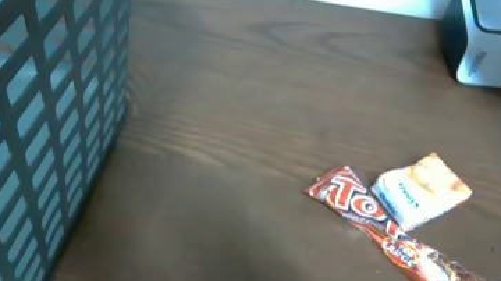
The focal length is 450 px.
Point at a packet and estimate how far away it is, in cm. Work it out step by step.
Position in the image: (418, 189)
Edges: (409, 167), (434, 218)
Size in the image = sqrt((434 - 409)^2 + (218 - 167)^2) = 57 px
Physical size: about 5.0 cm
Depth = focal length * physical size / size in the image = 450 * 5.0 / 57 = 39.5 cm
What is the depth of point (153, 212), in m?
0.416
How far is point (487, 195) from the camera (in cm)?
44.6
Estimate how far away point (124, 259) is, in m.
0.384
